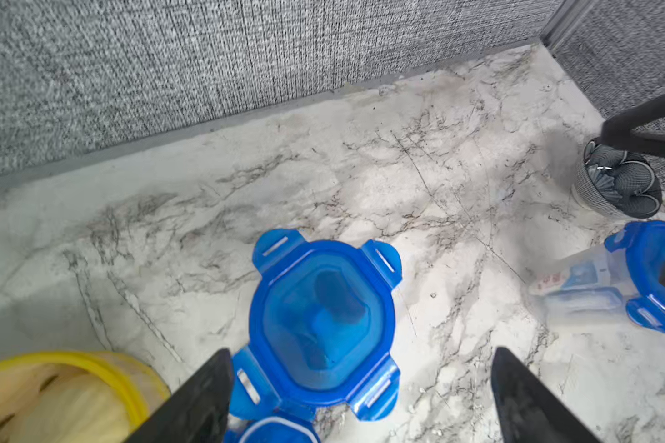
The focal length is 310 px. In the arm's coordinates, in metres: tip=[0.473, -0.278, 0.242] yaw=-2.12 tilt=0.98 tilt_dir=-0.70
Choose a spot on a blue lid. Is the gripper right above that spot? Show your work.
Blue lid: at (314, 359)
Where the gripper would land: (322, 363)
Gap right in the picture ≈ -0.004 m
Gap up in the picture ≈ 0.001 m
Picture right, in the arm's axes = (cos(yaw), sin(yaw)) = (cos(-2.12), sin(-2.12)) = (-0.522, -0.853)
Picture up, in the arm's axes = (-sin(yaw), cos(yaw)) = (0.853, -0.522)
Move = gap right * picture right + gap up * picture up = -0.004 * (-0.522, -0.853) + 0.001 * (0.853, -0.522) = (0.003, 0.003) m
Target = tip + move = (0.473, -0.278) + (0.003, 0.003) = (0.476, -0.275) m
Distance to move = sqrt(0.003^2 + 0.003^2) = 0.004 m
Lined up (within 0.02 m)? 0.004 < 0.02, so yes
